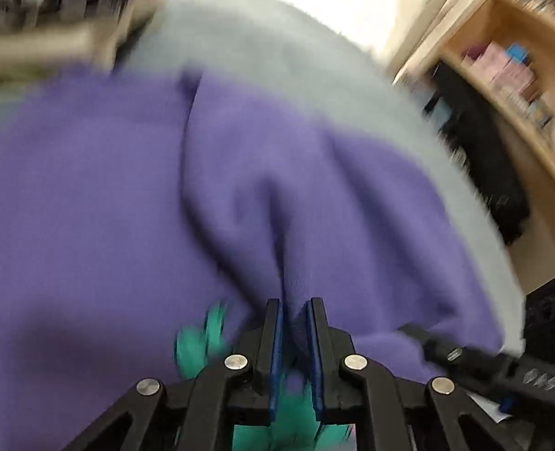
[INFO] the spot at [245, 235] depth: 142 millimetres.
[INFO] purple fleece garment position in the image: [115, 201]
